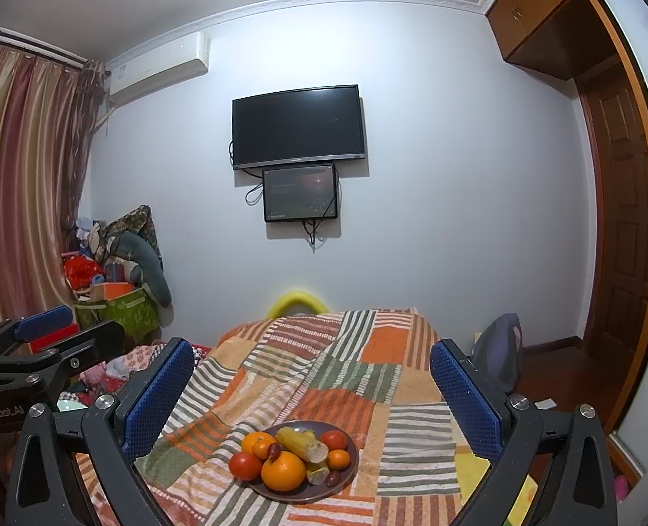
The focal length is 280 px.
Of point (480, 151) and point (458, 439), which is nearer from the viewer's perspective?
point (458, 439)

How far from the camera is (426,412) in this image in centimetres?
48.2

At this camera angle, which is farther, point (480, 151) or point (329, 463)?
point (480, 151)

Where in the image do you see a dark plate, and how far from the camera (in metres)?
(349,472), 0.339 metres

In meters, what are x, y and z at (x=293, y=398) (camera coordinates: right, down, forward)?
(-0.064, 0.294, 0.562)

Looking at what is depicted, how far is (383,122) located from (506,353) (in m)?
1.43

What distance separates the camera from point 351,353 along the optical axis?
0.74 m

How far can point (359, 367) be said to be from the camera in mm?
667

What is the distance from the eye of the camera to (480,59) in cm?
125.8

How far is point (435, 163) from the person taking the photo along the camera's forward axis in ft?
4.65

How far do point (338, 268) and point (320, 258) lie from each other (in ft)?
0.38

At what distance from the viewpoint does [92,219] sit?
1650mm

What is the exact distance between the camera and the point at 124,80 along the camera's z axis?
1.33 m

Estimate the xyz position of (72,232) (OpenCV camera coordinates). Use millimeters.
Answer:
(-1837, -228, 1456)

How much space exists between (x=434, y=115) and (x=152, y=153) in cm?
179.4

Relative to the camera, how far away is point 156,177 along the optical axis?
1562 mm

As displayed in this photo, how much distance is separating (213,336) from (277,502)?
5.097 feet

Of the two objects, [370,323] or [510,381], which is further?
[510,381]
